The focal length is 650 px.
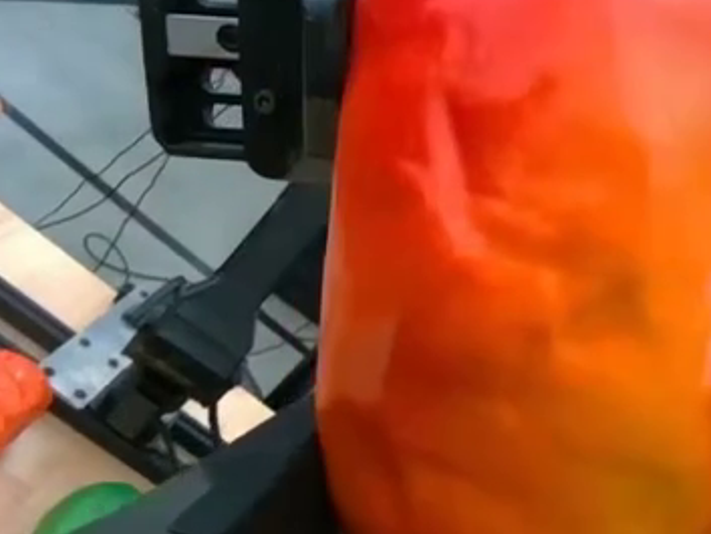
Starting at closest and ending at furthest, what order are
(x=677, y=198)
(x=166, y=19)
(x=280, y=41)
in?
(x=677, y=198)
(x=280, y=41)
(x=166, y=19)

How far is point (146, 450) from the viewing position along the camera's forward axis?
1.928 feet

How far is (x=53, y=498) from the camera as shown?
52.4cm

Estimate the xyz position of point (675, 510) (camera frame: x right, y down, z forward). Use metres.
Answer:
(0.036, 0.028, 0.068)

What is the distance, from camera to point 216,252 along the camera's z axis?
105.28 inches

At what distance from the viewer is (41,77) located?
2727 mm

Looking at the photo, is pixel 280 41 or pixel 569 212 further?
pixel 280 41

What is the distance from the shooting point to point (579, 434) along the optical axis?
0.218ft

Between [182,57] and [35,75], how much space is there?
2861mm

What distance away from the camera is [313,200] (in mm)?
543

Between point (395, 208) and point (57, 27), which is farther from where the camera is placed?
point (57, 27)

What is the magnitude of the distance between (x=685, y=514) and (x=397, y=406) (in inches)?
1.40

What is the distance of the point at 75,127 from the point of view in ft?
8.652

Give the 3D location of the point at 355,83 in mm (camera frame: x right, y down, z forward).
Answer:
(0, -21, 78)

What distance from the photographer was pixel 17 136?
2390 millimetres

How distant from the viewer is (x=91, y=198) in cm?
241.3

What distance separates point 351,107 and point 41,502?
0.531 meters

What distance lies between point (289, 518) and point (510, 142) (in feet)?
0.160

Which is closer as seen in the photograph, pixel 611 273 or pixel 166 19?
pixel 611 273

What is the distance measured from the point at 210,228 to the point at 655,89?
2.785 m

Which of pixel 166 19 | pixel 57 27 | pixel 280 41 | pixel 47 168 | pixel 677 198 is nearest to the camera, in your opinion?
pixel 677 198

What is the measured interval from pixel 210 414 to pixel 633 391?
56.0 cm

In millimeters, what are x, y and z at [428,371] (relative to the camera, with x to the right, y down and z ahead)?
(8, 12, 71)
